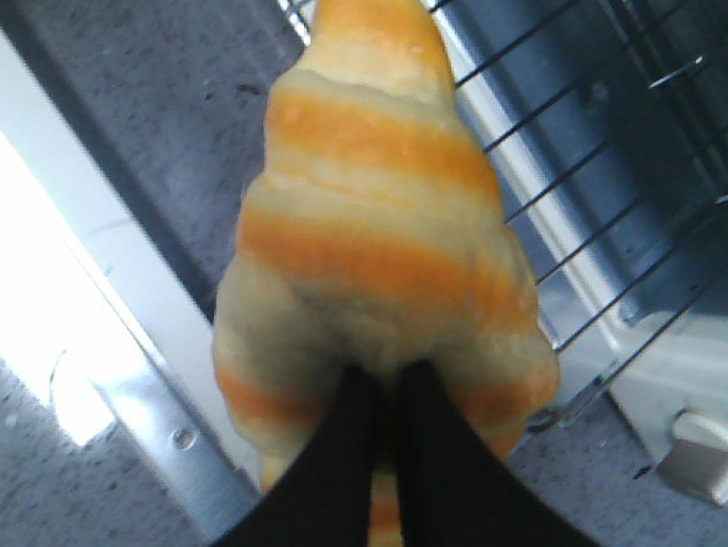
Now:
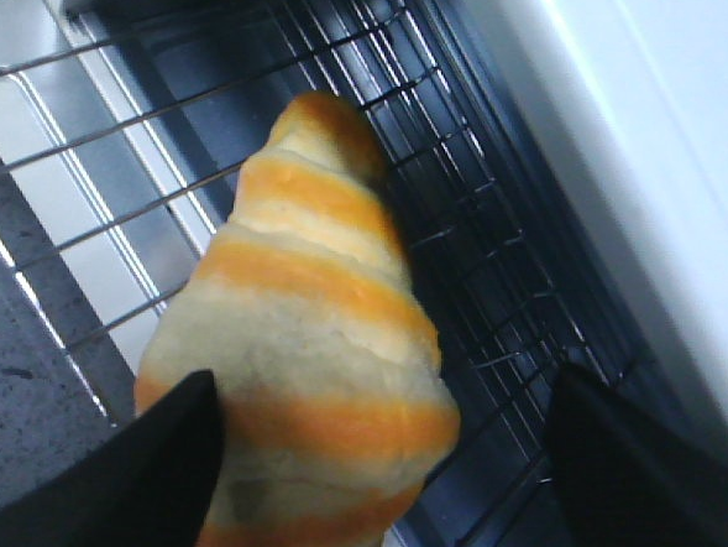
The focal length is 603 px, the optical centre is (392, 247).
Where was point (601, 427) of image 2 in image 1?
on the gripper
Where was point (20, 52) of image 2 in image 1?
out of view
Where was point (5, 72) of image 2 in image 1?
out of view
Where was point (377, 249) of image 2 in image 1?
moved
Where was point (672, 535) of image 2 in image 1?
on the gripper
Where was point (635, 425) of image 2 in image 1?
on the gripper
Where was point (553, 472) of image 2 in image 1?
on the gripper
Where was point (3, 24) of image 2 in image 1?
out of view
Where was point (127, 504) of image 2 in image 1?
on the gripper
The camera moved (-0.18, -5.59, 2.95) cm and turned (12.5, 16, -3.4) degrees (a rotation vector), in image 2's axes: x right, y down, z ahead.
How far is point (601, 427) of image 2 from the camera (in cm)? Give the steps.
Match in image 1: it moves with the camera, so can't triangulate
Depth ≈ 9.1 cm
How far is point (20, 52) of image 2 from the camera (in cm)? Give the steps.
Match in image 1: out of view, so can't triangulate
Depth ≈ 18.8 cm
